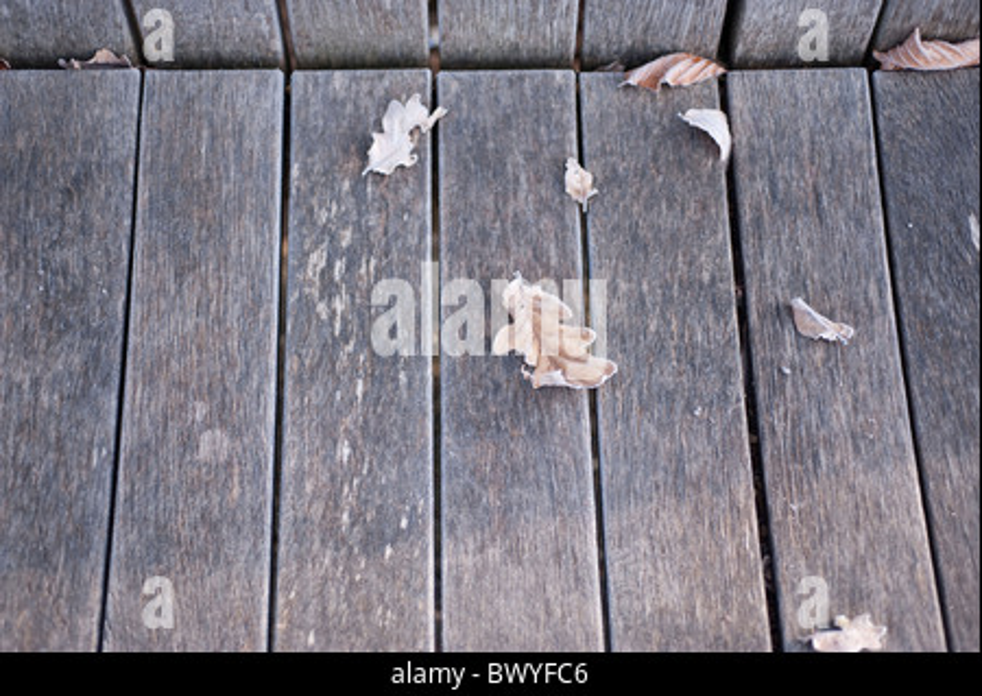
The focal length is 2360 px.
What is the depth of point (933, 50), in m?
1.490
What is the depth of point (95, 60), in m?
1.497
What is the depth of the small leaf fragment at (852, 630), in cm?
141.4
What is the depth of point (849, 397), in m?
1.452
